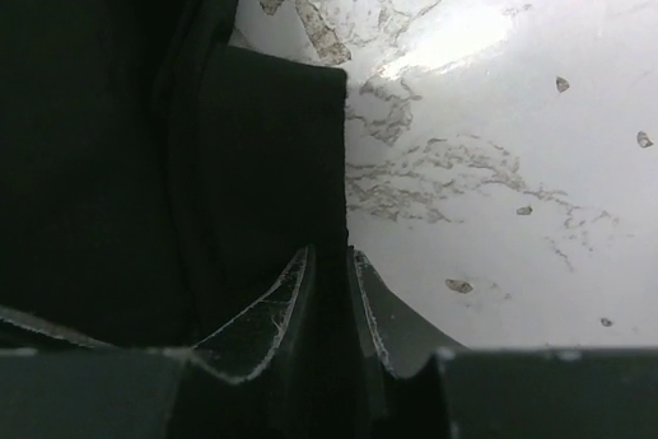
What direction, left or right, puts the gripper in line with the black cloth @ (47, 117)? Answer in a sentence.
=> The lateral correction needed for the black cloth @ (47, 117) is to the left.
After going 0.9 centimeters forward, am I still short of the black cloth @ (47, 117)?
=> Yes
